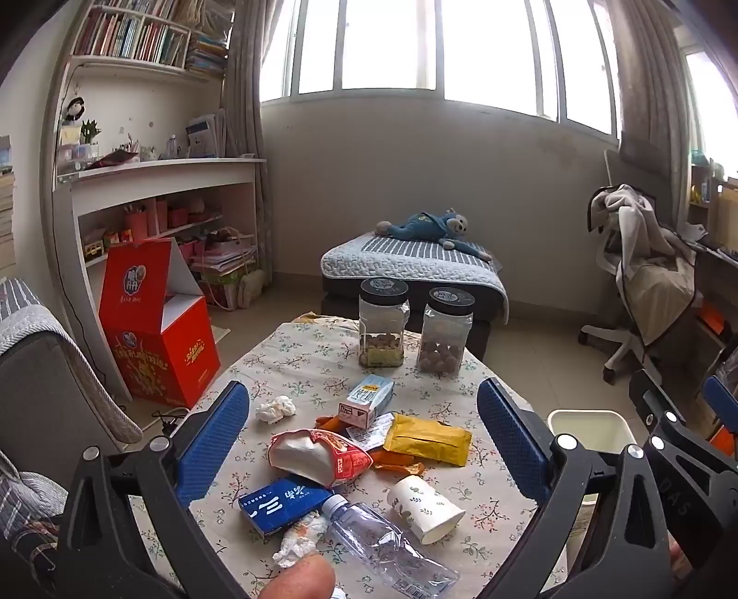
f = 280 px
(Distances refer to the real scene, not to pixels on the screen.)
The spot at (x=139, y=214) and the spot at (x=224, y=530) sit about 1.20m from each other.
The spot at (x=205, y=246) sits 1.19m from the camera.
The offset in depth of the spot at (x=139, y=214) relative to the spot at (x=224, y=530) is 0.64m.
